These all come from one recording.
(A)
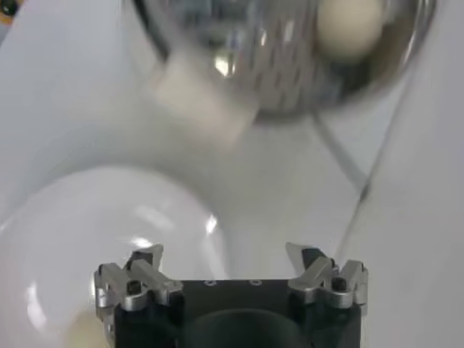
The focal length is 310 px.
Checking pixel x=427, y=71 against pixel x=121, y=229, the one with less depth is pixel x=121, y=229.
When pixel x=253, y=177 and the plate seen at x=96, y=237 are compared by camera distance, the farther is pixel x=253, y=177.
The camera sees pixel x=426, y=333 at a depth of 15.6 inches.
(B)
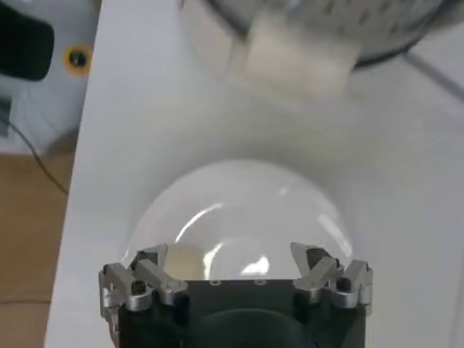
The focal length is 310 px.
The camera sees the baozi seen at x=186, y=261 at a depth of 15.9 inches.
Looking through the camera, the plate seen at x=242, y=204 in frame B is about 16.4 inches away.
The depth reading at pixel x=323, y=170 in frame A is 20.6 inches.
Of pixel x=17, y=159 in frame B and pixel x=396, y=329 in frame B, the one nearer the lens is pixel x=396, y=329 in frame B.
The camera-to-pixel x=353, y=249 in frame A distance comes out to 21.1 inches.
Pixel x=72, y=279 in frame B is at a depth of 15.3 inches.
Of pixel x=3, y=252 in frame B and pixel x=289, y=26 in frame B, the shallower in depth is pixel x=289, y=26 in frame B.
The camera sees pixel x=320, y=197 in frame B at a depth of 16.2 inches.
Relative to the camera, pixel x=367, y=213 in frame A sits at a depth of 21.5 inches.
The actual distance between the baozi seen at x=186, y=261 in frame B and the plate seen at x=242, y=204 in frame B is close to 4.1 inches.
